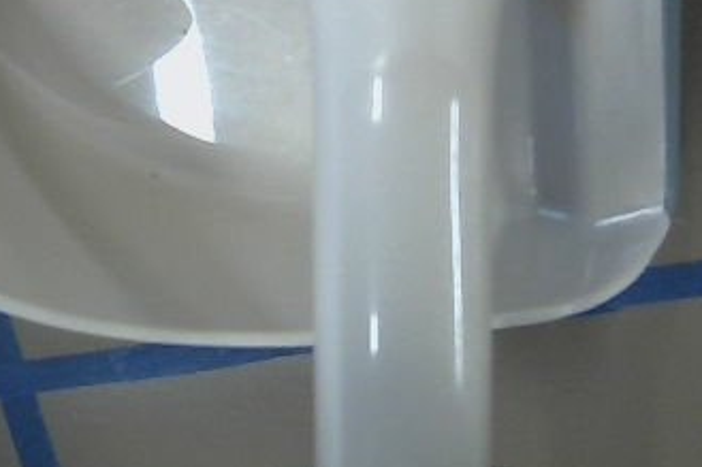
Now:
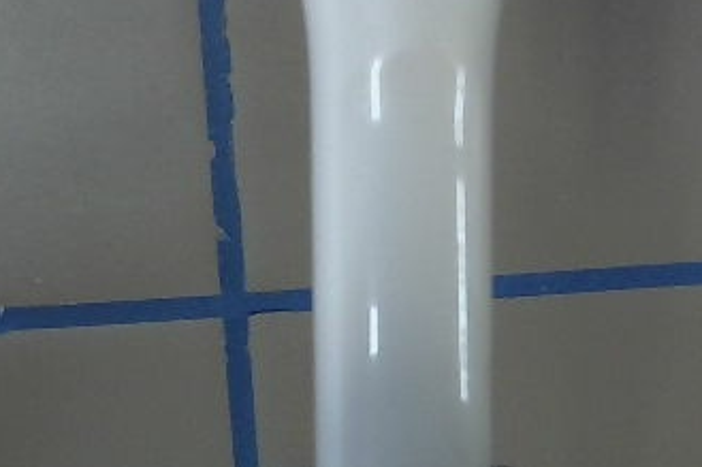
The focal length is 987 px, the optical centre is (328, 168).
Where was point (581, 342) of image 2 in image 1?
out of view
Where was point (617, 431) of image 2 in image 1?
out of view
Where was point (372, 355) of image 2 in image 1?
moved
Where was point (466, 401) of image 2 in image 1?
moved
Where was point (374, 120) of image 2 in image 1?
moved
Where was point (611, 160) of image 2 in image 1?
out of view
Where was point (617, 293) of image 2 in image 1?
out of view
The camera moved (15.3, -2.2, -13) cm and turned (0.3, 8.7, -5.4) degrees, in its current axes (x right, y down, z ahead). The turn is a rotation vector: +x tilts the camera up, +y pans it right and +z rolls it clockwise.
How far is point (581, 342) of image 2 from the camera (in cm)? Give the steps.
In image 1: out of view, so can't triangulate
Estimated depth: about 39.4 cm
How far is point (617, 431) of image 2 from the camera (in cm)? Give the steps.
In image 1: out of view, so can't triangulate
Estimated depth: about 41.1 cm
